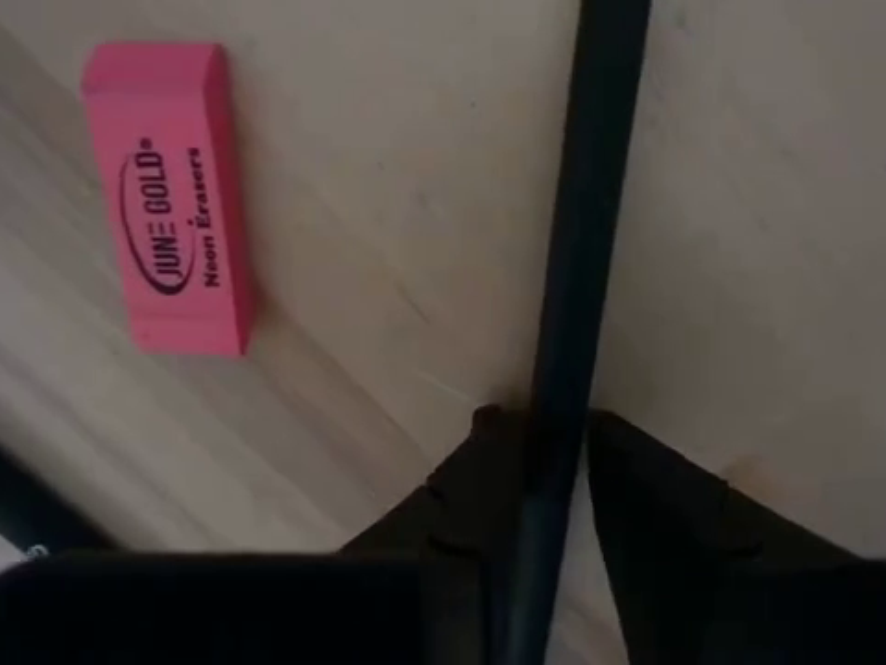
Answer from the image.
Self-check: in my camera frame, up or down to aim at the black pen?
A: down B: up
B
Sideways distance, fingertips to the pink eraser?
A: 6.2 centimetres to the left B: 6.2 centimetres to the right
A
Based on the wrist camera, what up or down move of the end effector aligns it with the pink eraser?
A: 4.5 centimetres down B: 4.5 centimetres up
B
